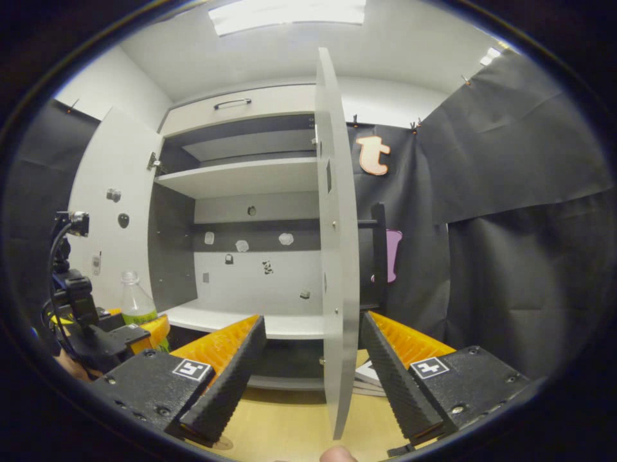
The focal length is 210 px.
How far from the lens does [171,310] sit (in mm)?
500

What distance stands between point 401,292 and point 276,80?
2236 millimetres

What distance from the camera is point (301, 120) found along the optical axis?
512 mm

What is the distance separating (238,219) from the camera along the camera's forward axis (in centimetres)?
68.6

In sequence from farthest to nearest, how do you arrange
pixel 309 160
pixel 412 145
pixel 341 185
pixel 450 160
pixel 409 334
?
1. pixel 412 145
2. pixel 450 160
3. pixel 309 160
4. pixel 341 185
5. pixel 409 334

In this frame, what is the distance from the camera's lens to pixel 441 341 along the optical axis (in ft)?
2.54

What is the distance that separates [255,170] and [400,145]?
0.95 metres

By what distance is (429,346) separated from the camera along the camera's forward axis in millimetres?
80

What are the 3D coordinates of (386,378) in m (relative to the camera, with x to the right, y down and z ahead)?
(0.041, 0.088, 0.076)

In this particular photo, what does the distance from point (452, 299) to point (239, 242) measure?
101.3 centimetres

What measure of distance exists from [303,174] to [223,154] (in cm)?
38.1

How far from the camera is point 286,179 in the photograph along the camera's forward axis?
57.7 cm

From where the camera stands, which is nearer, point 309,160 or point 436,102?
point 309,160

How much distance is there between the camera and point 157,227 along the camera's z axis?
1.613ft

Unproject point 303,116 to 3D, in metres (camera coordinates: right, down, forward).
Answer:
(-0.014, -0.361, 0.491)

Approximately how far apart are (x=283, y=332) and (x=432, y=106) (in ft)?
6.55

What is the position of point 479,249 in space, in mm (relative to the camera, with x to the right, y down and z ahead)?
(685, 81, 613)

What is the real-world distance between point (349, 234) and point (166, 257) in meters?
0.60

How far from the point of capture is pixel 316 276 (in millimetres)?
648

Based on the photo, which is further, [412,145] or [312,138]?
[412,145]

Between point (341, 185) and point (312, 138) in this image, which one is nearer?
point (341, 185)

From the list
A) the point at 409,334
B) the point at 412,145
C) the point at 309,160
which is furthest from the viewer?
the point at 412,145

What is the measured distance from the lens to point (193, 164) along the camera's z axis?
0.68 meters
